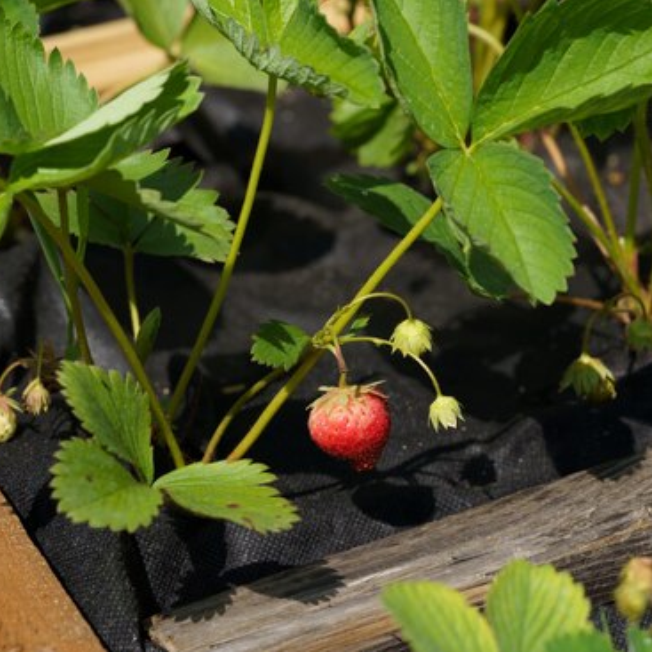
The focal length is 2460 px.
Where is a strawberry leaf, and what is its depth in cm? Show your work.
Pixel: (231, 494)
Edges: (162, 477), (297, 514)
Size in pixels = sqrt((297 - 162)^2 + (514 - 477)^2) = 140 px
Actual size ≈ 4.3 cm
Depth = focal length * actual size / size in pixels = 2460 * 4.3 / 140 = 75.6 cm
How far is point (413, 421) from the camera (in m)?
0.940
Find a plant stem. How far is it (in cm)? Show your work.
Pixel: (231, 251)
Edges: (171, 418), (278, 80)
Size in pixels = sqrt((278 - 171)^2 + (418 - 80)^2) = 355 px
Actual size ≈ 11.6 cm
Depth = focal length * actual size / size in pixels = 2460 * 11.6 / 355 = 80.4 cm
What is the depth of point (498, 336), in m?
1.006
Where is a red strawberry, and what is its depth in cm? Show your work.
Pixel: (350, 423)
Edges: (324, 388), (377, 459)
Size in pixels = sqrt((377 - 324)^2 + (459 - 388)^2) = 89 px
Actual size ≈ 2.9 cm
Depth = focal length * actual size / size in pixels = 2460 * 2.9 / 89 = 80.2 cm
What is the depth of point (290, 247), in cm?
108.1
